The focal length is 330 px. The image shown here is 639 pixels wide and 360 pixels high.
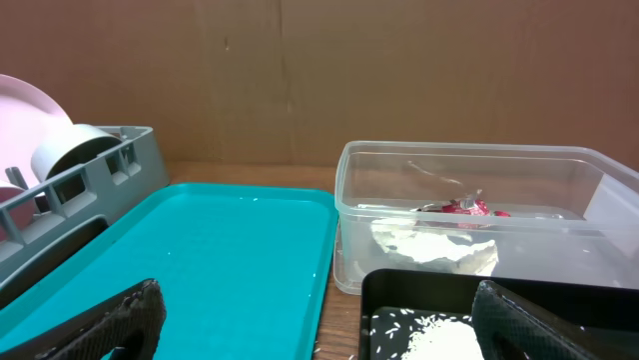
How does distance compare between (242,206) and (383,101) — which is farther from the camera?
(383,101)

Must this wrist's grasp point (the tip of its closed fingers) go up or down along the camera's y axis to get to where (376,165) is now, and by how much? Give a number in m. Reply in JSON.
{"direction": "up", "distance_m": 0.053}

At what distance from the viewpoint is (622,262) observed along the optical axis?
299 millimetres

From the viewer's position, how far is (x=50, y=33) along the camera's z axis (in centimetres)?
59.8

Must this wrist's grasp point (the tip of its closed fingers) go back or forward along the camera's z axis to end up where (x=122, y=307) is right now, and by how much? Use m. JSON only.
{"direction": "back", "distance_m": 0.019}

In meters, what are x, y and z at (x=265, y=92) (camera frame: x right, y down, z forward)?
(-0.093, -0.156, 0.587)

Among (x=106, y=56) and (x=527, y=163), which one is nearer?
(x=527, y=163)

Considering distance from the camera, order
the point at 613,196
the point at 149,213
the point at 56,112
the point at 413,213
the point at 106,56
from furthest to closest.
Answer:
the point at 106,56, the point at 56,112, the point at 149,213, the point at 613,196, the point at 413,213

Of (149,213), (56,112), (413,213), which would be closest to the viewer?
(413,213)

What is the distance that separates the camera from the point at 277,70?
56.7cm

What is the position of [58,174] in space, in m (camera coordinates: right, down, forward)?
(-0.331, -0.005, 0.412)

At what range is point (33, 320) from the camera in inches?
12.36

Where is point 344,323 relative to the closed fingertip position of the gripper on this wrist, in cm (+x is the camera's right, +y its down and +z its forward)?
(2.7, 10.1, 20.9)

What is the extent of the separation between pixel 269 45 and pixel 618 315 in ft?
1.830

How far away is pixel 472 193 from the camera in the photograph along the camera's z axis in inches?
18.21

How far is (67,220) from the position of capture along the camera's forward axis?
38.4cm

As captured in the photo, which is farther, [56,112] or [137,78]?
[137,78]

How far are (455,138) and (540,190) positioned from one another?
0.166m

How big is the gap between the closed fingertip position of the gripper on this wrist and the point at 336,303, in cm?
24.9

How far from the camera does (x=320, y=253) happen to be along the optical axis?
393mm

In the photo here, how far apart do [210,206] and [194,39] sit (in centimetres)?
29.7

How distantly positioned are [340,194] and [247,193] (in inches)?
9.94

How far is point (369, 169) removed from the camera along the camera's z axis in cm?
45.9

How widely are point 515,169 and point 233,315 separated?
1.307 feet

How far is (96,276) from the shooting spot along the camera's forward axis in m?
0.367

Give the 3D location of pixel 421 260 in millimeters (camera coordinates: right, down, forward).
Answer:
(101, 78, 310)

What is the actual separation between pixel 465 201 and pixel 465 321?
0.688ft
